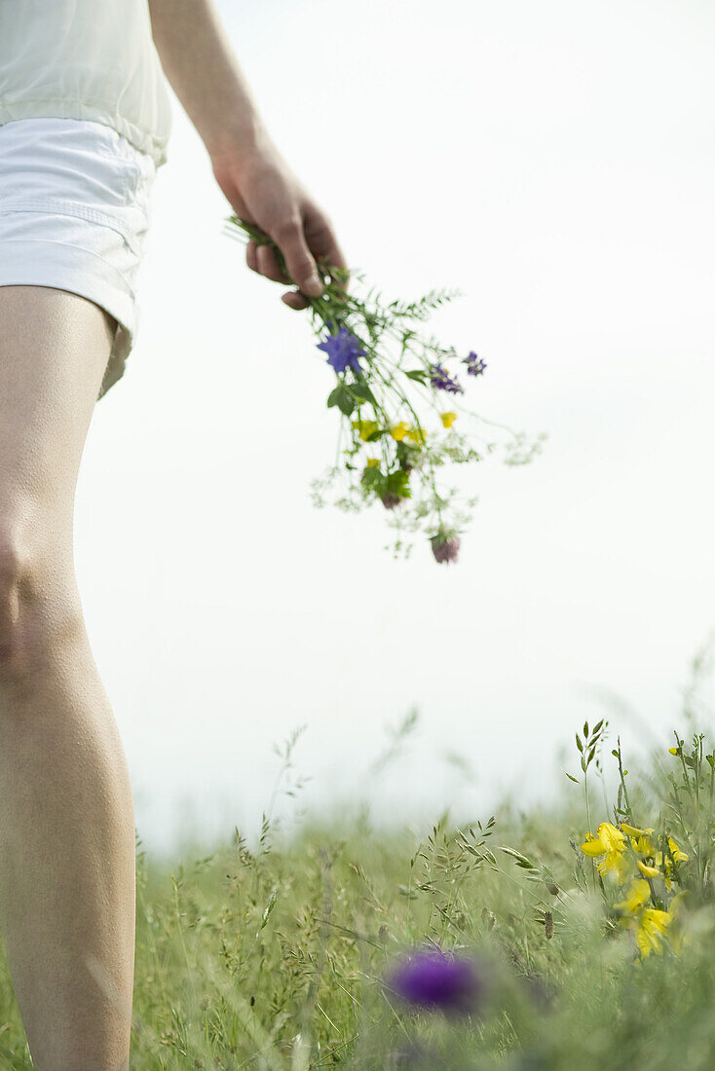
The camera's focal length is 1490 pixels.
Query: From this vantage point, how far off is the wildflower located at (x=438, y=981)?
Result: About 733 mm.
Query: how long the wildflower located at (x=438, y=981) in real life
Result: About 45 mm.
